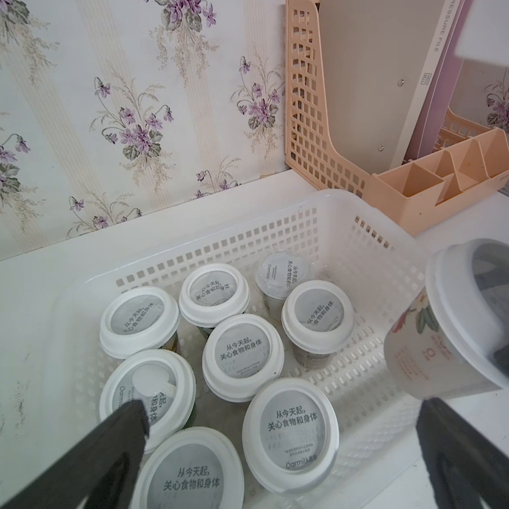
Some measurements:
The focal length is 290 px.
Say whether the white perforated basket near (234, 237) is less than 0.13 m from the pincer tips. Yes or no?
No.
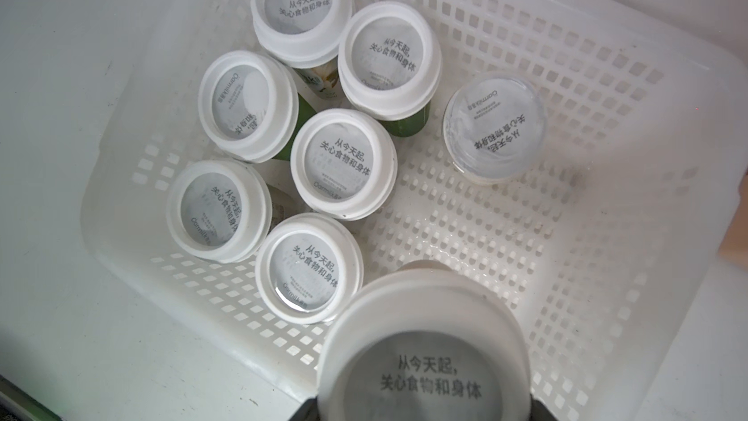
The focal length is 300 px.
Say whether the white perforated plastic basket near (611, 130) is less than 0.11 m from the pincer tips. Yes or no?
No.
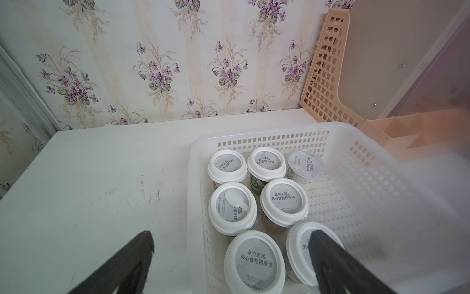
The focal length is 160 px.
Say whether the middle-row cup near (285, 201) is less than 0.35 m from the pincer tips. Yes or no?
Yes.
